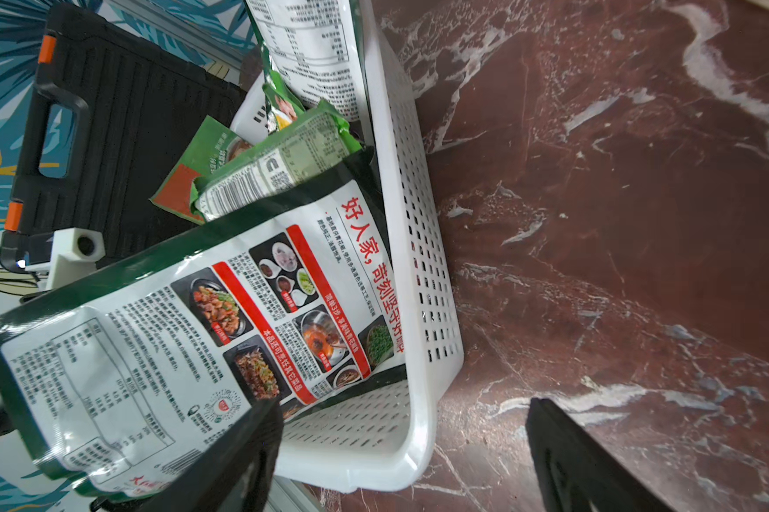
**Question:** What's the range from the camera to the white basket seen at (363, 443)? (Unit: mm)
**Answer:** 169 mm.

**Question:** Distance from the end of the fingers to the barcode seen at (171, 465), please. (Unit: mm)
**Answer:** 181 mm.

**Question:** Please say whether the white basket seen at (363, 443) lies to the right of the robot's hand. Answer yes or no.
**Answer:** No.

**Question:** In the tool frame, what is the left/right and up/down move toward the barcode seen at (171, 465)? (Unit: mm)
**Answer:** 142 mm left, 105 mm down.

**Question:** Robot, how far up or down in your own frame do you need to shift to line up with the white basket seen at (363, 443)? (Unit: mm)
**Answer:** 83 mm down.

